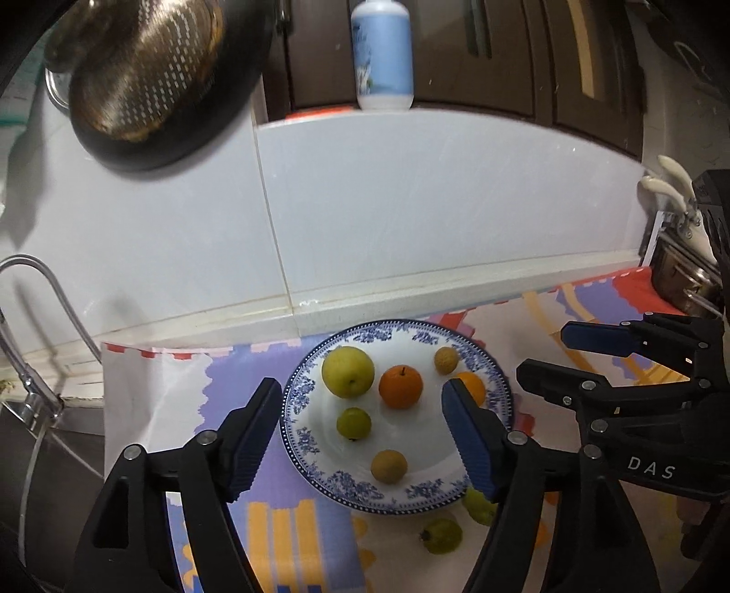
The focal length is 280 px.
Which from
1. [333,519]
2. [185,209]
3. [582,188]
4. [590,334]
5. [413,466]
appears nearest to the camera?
[590,334]

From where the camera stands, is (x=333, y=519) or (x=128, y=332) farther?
(x=128, y=332)

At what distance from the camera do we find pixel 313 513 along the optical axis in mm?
175

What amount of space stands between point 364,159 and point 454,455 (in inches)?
10.95

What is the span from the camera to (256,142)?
210 millimetres

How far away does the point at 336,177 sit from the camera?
0.809 ft

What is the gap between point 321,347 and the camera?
1.017ft

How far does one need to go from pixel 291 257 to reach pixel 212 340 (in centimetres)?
14.5

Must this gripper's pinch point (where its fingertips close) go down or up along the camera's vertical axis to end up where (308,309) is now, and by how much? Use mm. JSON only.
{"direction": "up", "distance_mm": 35}

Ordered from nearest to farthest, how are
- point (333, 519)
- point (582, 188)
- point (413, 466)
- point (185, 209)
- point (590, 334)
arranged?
point (590, 334) < point (333, 519) < point (413, 466) < point (185, 209) < point (582, 188)

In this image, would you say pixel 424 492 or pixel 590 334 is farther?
pixel 424 492

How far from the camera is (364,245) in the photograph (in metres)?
0.30

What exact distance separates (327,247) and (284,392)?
155 mm

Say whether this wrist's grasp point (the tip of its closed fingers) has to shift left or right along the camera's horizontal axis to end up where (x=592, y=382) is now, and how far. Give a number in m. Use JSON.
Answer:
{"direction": "right", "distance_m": 0.101}

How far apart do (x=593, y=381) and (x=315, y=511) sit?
20.7cm

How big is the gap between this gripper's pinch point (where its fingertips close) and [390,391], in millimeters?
117

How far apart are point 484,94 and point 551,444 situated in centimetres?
41.4

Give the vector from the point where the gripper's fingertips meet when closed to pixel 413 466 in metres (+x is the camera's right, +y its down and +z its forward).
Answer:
(0.043, 0.093, 0.071)

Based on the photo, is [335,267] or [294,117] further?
[335,267]

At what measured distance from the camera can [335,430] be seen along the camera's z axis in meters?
0.23

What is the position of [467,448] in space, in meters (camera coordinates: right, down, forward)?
(0.036, 0.047, 0.083)

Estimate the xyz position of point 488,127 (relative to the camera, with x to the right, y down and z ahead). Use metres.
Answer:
(0.137, -0.196, 0.232)

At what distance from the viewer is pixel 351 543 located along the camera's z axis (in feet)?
0.51

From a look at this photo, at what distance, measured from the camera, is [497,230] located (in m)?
0.31

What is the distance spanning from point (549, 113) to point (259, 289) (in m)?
0.49

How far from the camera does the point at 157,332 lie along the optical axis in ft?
0.98

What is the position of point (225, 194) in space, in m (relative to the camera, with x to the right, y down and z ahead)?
(-0.132, -0.112, 0.233)
